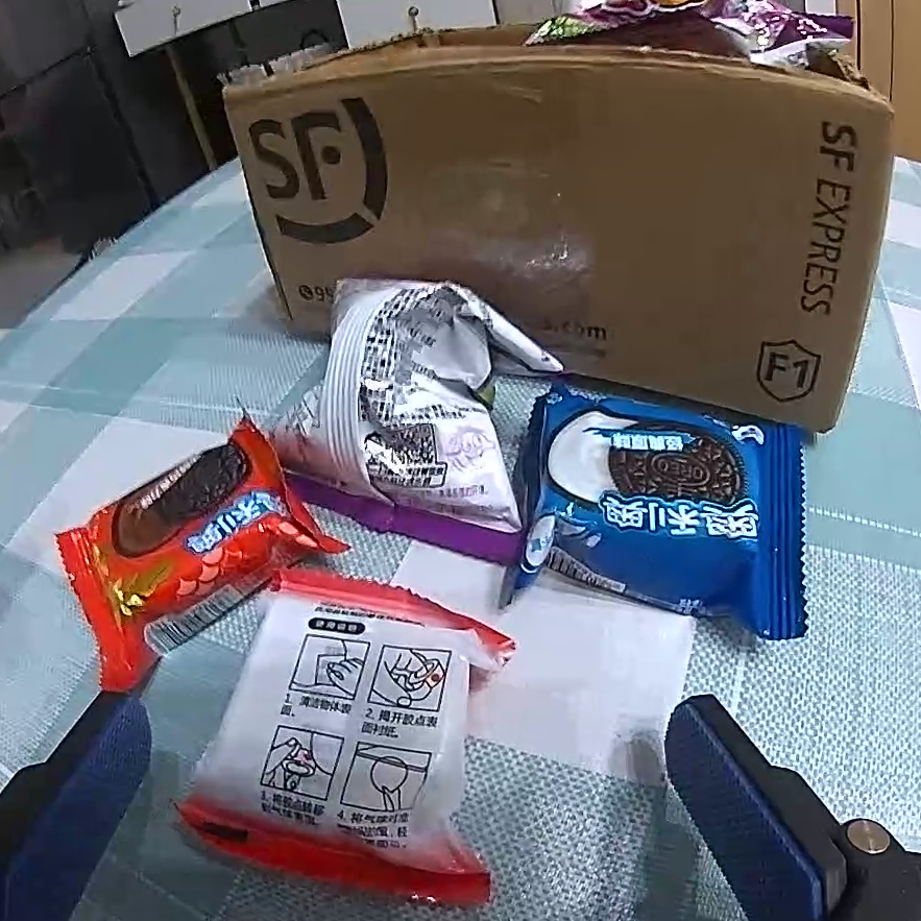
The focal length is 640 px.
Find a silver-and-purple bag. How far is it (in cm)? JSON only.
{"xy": [409, 419], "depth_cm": 16.9}
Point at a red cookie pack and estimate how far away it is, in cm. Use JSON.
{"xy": [190, 544], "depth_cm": 17.1}
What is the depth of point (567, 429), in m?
0.166
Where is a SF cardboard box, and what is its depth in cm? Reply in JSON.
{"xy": [565, 200], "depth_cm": 16.3}
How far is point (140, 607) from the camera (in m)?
0.166
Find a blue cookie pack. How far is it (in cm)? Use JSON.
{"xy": [664, 513], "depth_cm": 14.6}
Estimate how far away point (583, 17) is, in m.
0.171
